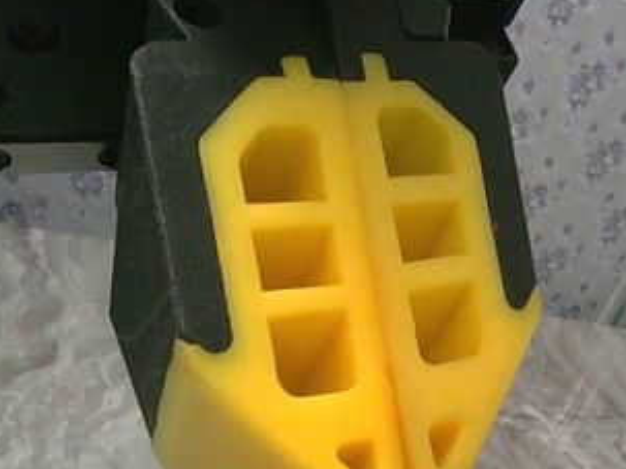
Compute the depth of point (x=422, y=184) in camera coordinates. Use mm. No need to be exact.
Somewhere near 112 millimetres.
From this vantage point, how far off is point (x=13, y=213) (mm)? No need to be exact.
The depth is 717 millimetres.
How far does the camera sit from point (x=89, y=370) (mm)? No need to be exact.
Its depth is about 541 millimetres.
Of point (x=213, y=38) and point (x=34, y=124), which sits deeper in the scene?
Point (x=34, y=124) is deeper.
